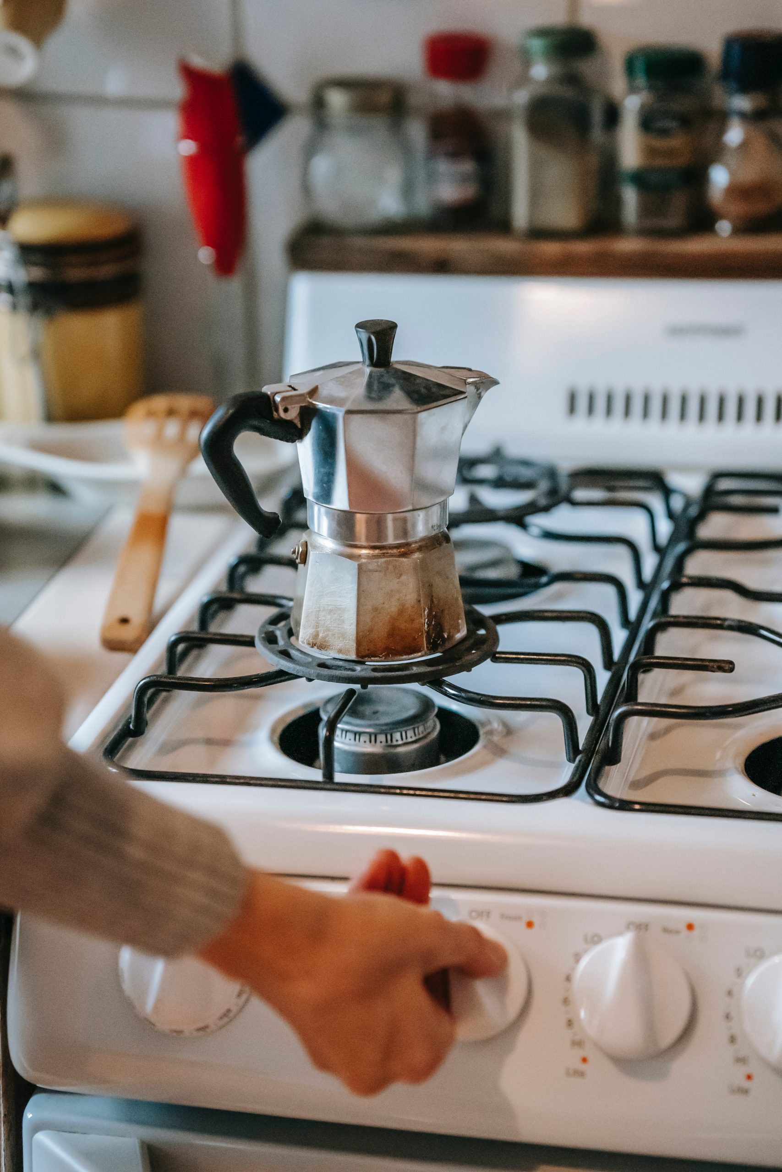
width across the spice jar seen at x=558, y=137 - 0.06 m.
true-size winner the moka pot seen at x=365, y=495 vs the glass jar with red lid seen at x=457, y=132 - The moka pot.
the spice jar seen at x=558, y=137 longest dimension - 0.13 m.
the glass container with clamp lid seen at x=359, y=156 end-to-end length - 0.10 m.
